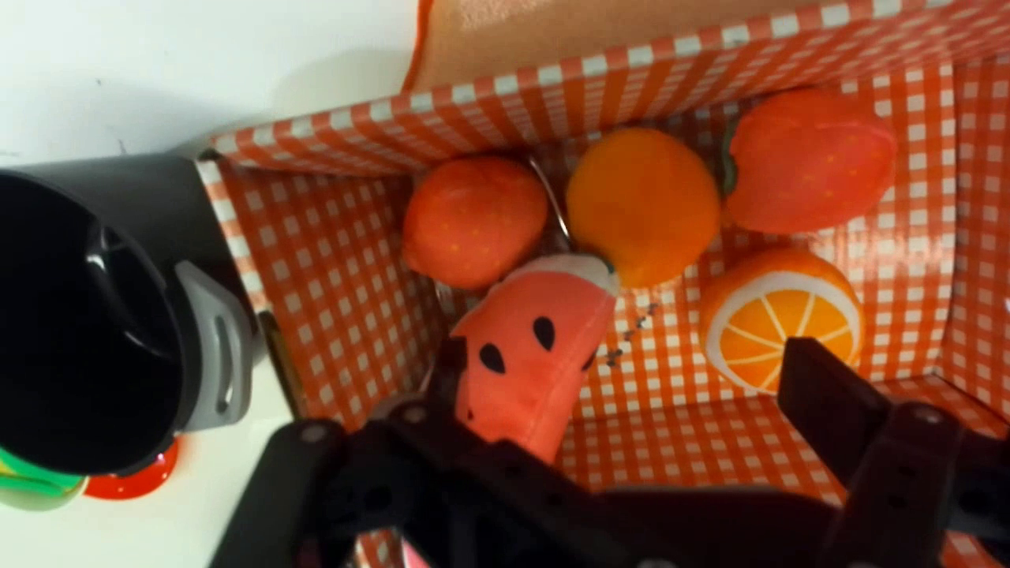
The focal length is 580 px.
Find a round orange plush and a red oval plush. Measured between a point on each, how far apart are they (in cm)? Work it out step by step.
Round orange plush: at (643, 194), depth ≈ 19.7 cm
Red oval plush: at (811, 144), depth ≈ 18.0 cm
Offset across the image ≈ 5.0 cm
Depth offset = 19.7 - 18.0 = 1.7 cm
Straight-line distance = √(offset across the image² + depth offset²) = √(5.0² + 1.7²) = 5.3 cm
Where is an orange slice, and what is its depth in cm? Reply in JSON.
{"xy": [779, 298], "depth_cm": 20.4}
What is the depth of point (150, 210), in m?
0.20
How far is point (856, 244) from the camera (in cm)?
22.9
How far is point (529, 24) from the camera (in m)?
0.22
